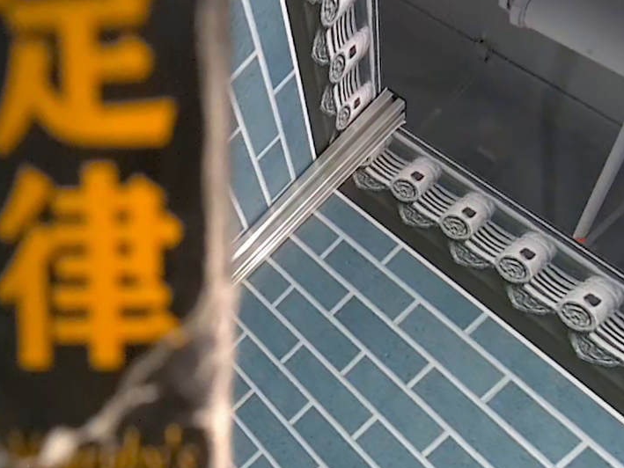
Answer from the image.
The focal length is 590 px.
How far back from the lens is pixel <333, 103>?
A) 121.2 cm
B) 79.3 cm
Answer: B
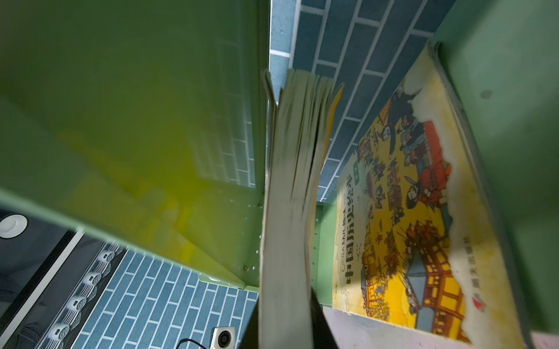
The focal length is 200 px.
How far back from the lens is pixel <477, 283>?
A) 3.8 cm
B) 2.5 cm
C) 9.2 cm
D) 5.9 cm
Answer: C
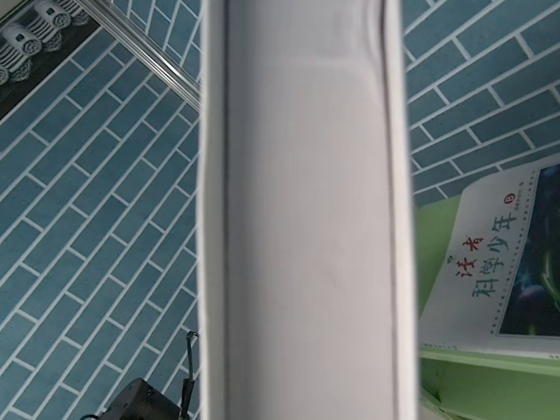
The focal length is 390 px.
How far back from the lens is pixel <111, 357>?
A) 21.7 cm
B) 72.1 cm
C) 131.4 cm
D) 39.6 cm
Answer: B
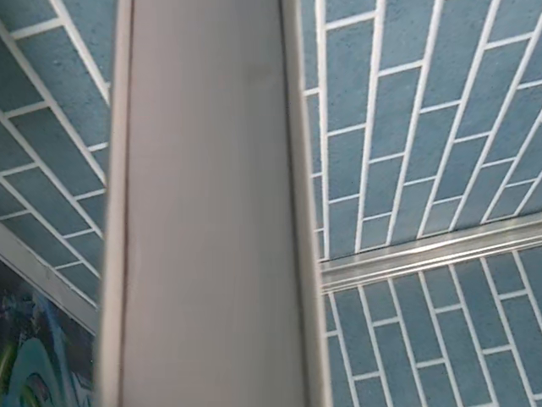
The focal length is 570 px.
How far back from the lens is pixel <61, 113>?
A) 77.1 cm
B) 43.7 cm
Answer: B
